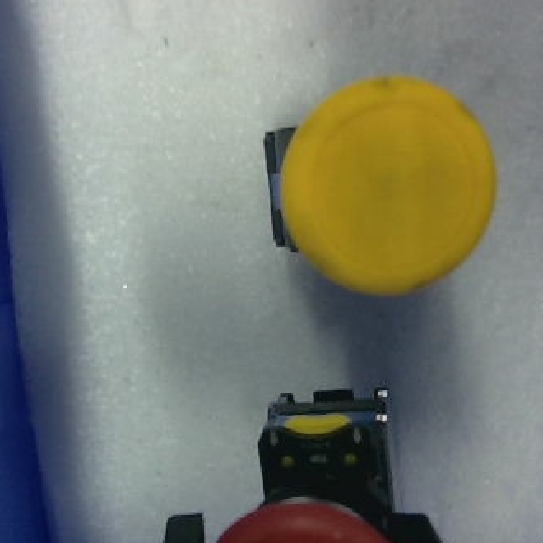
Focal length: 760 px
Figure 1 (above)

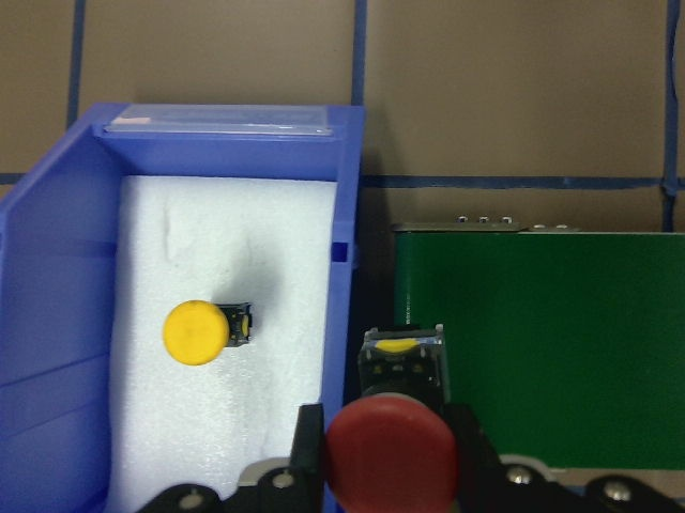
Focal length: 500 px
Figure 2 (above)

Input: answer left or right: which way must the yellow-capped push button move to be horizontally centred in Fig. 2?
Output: right
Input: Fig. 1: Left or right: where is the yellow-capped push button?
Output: right
